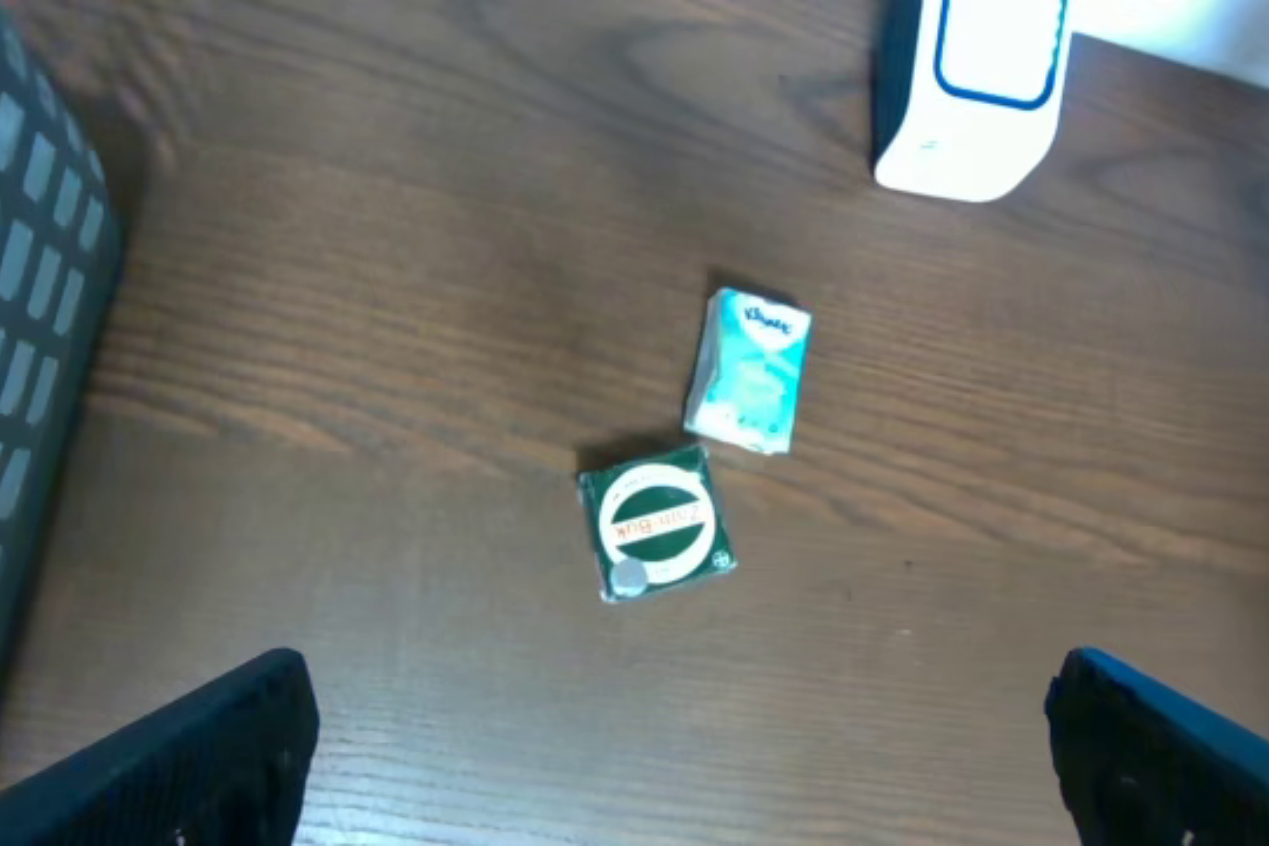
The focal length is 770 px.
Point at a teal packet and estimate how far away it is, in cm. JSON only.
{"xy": [750, 360], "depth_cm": 37.9}
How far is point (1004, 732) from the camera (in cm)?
40.8
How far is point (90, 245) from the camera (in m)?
0.309
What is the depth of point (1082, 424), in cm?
45.6
